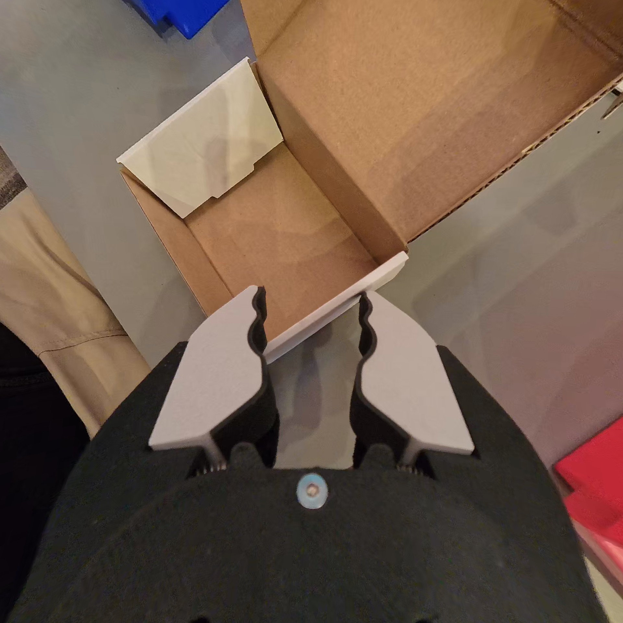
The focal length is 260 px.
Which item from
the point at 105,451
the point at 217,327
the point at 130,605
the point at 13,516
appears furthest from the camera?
the point at 13,516

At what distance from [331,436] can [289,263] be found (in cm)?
12.8

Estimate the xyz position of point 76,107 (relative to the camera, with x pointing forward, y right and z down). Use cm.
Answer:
(24.9, -22.4, -19.4)

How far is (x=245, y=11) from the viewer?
0.14m

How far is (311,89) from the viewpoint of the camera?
146mm

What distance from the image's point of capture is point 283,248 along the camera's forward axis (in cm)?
19.9

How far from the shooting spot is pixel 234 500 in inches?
1.88

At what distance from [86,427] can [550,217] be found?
1.201 ft

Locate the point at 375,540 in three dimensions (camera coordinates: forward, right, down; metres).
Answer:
(0.043, 0.011, 0.038)

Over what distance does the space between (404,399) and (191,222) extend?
212mm

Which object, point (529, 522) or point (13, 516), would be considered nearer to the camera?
point (529, 522)

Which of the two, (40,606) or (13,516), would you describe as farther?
(13,516)

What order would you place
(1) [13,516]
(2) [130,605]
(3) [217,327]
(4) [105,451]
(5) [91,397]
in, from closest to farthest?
(2) [130,605], (4) [105,451], (3) [217,327], (1) [13,516], (5) [91,397]

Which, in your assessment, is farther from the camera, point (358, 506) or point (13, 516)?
point (13, 516)

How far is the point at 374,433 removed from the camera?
0.07 meters

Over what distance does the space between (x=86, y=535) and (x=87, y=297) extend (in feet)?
0.90

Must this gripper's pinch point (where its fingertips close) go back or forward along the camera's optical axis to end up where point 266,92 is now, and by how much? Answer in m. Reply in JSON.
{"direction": "forward", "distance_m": 0.031}

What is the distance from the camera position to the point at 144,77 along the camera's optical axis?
23.8 cm

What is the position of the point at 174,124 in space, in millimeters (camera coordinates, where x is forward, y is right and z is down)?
(162, -85, -116)

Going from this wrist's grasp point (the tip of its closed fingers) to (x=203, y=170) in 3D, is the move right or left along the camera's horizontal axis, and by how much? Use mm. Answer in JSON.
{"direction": "left", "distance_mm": 78}

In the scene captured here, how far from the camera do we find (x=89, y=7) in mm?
258

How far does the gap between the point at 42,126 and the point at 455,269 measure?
0.40m

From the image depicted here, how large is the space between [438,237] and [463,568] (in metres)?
0.18

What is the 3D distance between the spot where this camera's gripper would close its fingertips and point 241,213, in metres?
0.11

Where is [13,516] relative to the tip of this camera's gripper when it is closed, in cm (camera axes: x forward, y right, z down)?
(0.8, -17.2, 12.9)

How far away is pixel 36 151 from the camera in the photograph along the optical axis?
25.1 centimetres

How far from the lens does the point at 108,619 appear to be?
0.117ft
